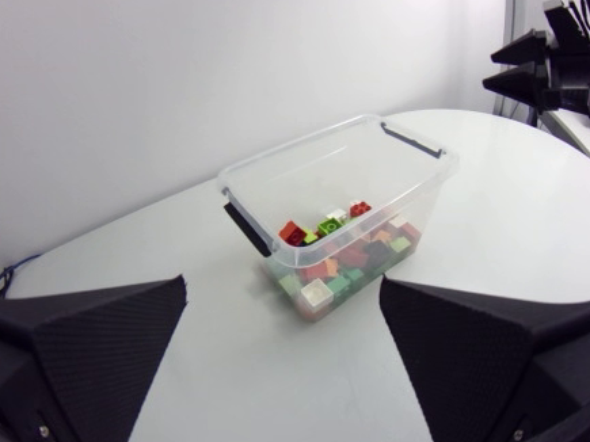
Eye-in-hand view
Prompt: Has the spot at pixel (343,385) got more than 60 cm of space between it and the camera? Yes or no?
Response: no

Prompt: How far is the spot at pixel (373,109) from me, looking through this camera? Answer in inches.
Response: 33.9 in

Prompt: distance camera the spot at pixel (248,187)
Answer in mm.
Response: 410 mm

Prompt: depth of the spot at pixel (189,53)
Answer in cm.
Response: 51.9 cm

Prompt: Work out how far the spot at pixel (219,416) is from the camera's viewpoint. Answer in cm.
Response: 31.2 cm

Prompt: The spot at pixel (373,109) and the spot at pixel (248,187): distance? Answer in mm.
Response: 613 mm

